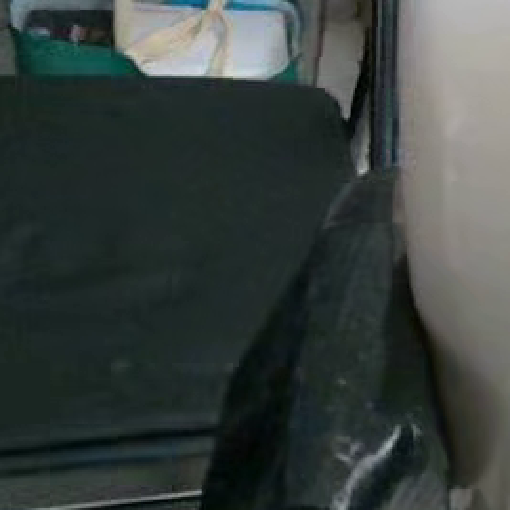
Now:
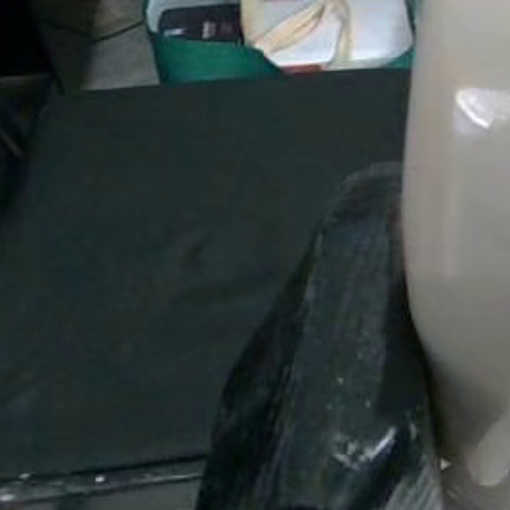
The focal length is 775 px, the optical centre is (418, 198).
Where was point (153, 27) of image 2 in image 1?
[17, 24]
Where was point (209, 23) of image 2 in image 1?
[78, 27]
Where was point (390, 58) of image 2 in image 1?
[266, 76]
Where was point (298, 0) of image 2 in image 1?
[176, 13]
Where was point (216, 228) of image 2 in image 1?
[63, 219]
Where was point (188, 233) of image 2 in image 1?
[31, 223]
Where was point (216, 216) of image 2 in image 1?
[64, 208]
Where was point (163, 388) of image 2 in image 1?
out of view
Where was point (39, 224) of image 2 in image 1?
out of view
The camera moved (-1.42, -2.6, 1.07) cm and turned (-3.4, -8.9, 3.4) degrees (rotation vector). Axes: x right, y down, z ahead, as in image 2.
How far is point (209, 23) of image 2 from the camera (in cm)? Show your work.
In image 1: (78, 27)
Lens distortion: small
Corrected for the turn = (78, 27) rotated by (3.4, 8.9, -3.4) degrees = (200, 5)
Parallax in y = 5 - 23 = -18 px
Pixels from centre = 5 - 198 = -193 px
Depth = (focal length × move down - pixels from centre × move ahead) / parallax = (775 × (-2.6) - (-193) × 1.07) / (-18) = (-2015 - (-206.51)) / (-18) = -1808.49 / (-18) = 100.5 cm
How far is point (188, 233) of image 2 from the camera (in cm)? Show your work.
In image 1: (31, 223)
Lens distortion: small
Corrected for the turn = (31, 223) rotated by (3.4, 8.9, -3.4) degrees = (173, 195)
Parallax in y = 195 - 233 = -38 px
Pixels from centre = 195 - 198 = -3 px
Depth = (focal length × move down - pixels from centre × move ahead) / parallax = (775 × (-2.6) - (-3) × 1.07) / (-38) = (-2015 - (-3.21)) / (-38) = -2011.79 / (-38) = 52.9 cm
